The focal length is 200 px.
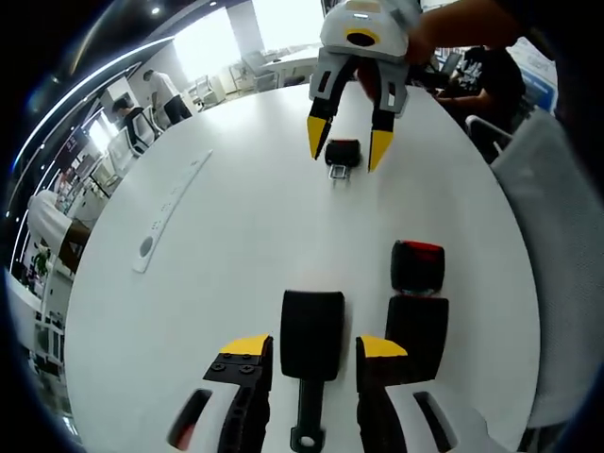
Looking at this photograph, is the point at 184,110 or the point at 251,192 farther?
the point at 184,110

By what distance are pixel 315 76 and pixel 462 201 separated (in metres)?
0.238

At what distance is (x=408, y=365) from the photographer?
0.211 feet

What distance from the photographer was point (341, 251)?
202 mm

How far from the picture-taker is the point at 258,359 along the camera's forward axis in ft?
0.254

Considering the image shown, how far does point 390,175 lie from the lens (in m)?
0.247

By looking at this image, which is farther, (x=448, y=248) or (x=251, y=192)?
(x=251, y=192)

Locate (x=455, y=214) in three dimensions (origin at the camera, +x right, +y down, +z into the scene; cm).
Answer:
(17.9, -3.2, 20.0)

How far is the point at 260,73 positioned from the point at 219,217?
2.478 meters

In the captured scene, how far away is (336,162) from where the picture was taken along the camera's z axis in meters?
0.264

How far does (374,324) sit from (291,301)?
7.7 cm

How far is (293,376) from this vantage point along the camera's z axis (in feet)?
0.433

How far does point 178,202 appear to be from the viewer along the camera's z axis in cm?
29.9

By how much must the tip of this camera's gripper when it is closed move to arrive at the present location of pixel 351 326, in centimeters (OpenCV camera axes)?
(3.2, 1.7, 4.7)

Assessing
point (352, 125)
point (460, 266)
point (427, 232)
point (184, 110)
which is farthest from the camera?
point (184, 110)

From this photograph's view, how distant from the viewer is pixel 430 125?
0.310m

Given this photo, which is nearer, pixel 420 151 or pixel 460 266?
pixel 460 266

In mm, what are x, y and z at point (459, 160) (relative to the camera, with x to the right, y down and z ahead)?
(248, -134, 248)

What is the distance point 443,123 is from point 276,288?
466mm

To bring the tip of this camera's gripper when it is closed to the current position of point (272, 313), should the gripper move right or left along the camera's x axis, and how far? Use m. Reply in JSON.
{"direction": "left", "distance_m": 0.041}

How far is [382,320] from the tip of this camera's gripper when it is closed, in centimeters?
7.6

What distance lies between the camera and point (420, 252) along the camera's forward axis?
155mm

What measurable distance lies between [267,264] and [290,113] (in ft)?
1.240

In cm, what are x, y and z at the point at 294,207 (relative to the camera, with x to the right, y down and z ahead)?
(-2.0, -4.1, 24.2)

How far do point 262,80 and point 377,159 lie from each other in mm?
2490

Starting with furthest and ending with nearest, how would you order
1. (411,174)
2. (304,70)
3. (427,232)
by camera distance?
(304,70)
(411,174)
(427,232)

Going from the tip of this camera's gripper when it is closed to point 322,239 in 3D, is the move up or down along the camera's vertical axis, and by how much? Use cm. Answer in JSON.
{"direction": "up", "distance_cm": 6.0}
